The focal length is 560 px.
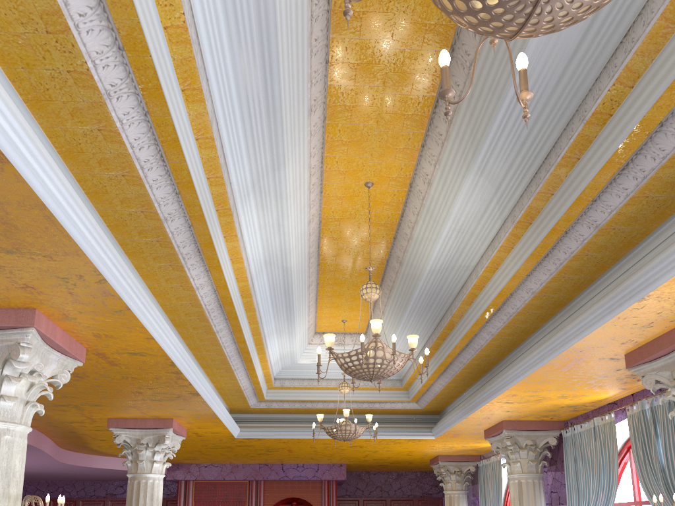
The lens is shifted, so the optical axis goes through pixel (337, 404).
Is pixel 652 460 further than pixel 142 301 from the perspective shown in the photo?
Yes

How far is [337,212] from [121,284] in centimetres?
292

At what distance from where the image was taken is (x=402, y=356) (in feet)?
17.0

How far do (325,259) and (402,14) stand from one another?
368 cm

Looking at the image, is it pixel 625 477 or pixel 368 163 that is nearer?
pixel 368 163

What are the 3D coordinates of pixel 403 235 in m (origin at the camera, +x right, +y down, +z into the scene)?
(0.76, -1.97, 6.57)

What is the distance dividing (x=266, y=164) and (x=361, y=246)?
2561 millimetres

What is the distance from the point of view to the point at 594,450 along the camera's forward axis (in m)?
8.29

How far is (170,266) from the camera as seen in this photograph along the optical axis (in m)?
5.04

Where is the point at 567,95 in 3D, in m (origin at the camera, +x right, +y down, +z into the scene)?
(1.54, -2.07, 3.78)

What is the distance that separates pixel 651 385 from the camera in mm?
5582

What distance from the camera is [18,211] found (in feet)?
10.3

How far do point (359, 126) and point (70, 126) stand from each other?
8.35ft

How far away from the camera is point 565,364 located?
20.3ft

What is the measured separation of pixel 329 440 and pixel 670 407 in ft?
21.2

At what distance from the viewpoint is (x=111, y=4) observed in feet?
8.60

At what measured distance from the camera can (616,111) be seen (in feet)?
11.7

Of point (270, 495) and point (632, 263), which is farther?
point (270, 495)

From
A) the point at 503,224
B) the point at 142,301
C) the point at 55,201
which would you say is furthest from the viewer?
the point at 503,224

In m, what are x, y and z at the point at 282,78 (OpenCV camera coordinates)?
(-0.37, -2.20, 3.80)

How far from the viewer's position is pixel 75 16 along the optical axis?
2.59 m

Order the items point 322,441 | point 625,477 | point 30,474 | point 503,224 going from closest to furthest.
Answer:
point 503,224 → point 625,477 → point 322,441 → point 30,474

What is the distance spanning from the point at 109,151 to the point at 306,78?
5.08 feet
